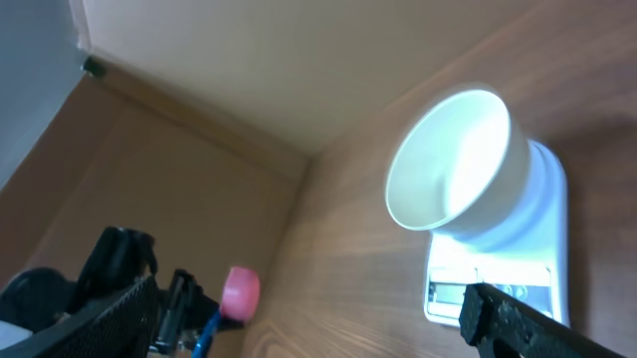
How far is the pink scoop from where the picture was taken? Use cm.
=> 40.5
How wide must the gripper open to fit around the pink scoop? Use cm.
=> 4.5
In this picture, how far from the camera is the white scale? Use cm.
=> 31.1
